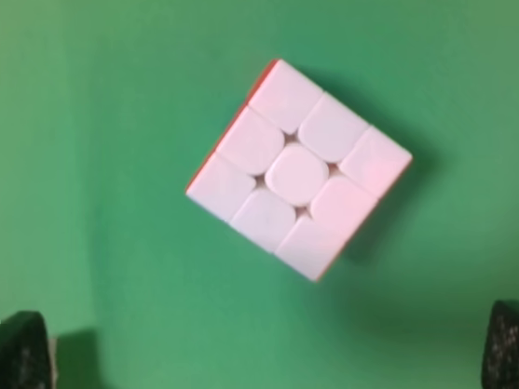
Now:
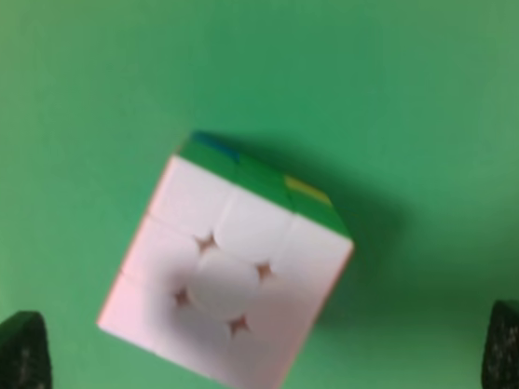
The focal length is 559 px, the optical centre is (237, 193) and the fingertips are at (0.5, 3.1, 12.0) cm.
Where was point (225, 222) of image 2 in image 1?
[310, 121]
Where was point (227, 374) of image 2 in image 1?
[284, 251]
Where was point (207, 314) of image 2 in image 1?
[279, 195]
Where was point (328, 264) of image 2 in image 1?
[389, 169]
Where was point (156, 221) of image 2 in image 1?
[253, 111]
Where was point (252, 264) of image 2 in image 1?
[325, 161]
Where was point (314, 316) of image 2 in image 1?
[364, 217]
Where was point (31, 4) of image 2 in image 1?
out of view
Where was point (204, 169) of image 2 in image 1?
[302, 74]
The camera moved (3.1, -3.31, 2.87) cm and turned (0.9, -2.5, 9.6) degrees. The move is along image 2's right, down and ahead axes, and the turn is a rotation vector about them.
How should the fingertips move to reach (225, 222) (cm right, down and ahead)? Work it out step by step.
Match in image 1: (310, 121)
Lens distortion: small
With the camera's turn undone = (310, 121) rotated by (-0.9, 2.5, -9.6) degrees = (322, 116)
Shift in y = 116 - 222 = -106 px
Pixels from centre = 116 - 193 = -77 px
Depth = (focal length * move down - pixels from centre * move ahead) / shift = (559 * (-3.31) - (-77) * 2.87) / (-106) = (-1850.29 - (-220.99)) / (-106) = -1629.3 / (-106) = 15.4 cm
Right of the camera = (x - centre x) * depth / focal length = (225 - 237) * 15.4 / 559 = -0.3 cm
Down from the camera = (y - centre y) * depth / focal length = (222 - 193) * 15.4 / 559 = 0.8 cm
From the fingertips = (right, down, depth) - fingertips = (-0.3, 0.8, 15.4) - (0.5, 3.1, 12.0) = (-0.8, -2.3, 3.4) cm
Would the fingertips close on that exact spot? no
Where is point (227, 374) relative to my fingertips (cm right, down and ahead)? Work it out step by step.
Match in image 1: (284, 251)
Lens distortion: small
With the camera's turn undone = (284, 251) rotated by (-0.9, 2.5, -9.6) degrees = (318, 249)
Shift in y = 249 - 374 = -125 px
Pixels from centre = 249 - 193 = 56 px
Depth = (focal length * move down - pixels from centre * move ahead) / shift = (559 * (-3.31) - 56 * 2.87) / (-125) = (-1850.29 - 160.72) / (-125) = -2011.01 / (-125) = 16.1 cm
Right of the camera = (x - centre x) * depth / focal length = (227 - 237) * 16.1 / 559 = -0.3 cm
Down from the camera = (y - centre y) * depth / focal length = (374 - 193) * 16.1 / 559 = 5.2 cm
From the fingertips = (right, down, depth) - fingertips = (-0.3, 5.2, 16.1) - (0.5, 3.1, 12.0) = (-0.8, 2.1, 4.1) cm
Would the fingertips close on that exact spot? no
